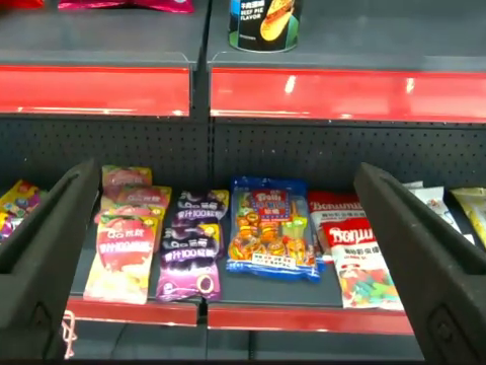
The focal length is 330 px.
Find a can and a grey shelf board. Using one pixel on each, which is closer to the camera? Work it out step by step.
Can: pixel (263, 19), depth ≈ 27.2 cm
Grey shelf board: pixel (360, 34), depth ≈ 31.3 cm
Depths: 27.2 < 31.3
Answer: can
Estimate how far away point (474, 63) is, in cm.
25.9
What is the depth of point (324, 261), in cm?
60.2
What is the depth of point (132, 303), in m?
0.549
